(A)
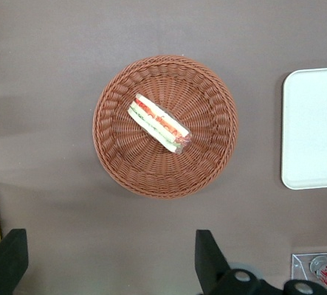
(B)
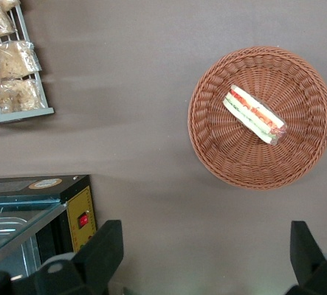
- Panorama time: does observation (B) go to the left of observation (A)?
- yes
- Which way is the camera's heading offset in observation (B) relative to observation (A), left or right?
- left
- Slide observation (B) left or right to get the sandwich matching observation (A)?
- left
